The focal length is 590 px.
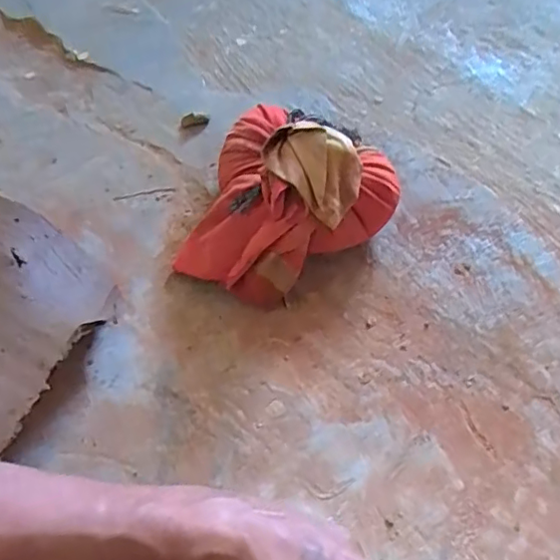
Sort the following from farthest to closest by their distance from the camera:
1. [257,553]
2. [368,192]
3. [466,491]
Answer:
1. [368,192]
2. [466,491]
3. [257,553]

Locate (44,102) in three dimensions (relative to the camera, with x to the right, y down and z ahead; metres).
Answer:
(-0.271, -0.204, 0.676)

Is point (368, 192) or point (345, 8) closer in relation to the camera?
point (368, 192)

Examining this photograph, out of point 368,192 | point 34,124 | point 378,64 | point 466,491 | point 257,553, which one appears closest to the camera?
point 257,553

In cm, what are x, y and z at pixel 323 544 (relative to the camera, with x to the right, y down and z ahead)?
(2.5, 15.2, 33.9)

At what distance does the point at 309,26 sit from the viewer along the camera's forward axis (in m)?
0.775

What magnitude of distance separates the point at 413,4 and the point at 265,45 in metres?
0.222

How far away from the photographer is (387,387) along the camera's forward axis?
52.5cm

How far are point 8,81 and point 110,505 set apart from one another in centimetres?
58.4

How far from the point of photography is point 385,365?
536 millimetres

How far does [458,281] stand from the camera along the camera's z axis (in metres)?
0.579

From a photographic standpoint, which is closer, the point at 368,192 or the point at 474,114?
the point at 368,192

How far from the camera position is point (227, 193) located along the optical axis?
0.554 m

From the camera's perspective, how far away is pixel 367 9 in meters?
0.782

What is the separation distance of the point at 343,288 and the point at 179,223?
0.596 ft

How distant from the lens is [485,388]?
20.77 inches

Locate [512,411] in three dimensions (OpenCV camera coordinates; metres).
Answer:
(0.204, 0.115, 0.517)

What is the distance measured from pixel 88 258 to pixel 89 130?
0.656ft

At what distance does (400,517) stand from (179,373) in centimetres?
21.9

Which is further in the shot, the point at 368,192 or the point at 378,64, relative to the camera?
the point at 378,64

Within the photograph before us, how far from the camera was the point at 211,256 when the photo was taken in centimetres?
54.9

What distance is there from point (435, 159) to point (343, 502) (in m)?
0.382

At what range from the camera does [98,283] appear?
52.9cm
